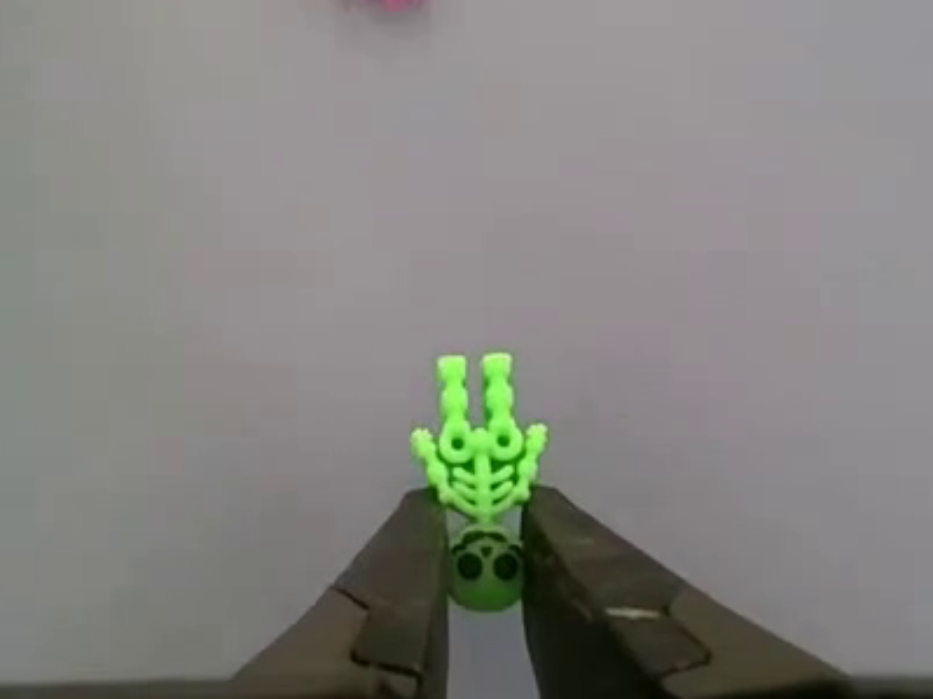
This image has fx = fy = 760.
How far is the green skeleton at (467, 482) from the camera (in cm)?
10.6
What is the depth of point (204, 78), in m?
0.151
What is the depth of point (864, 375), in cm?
13.7
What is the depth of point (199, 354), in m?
0.138
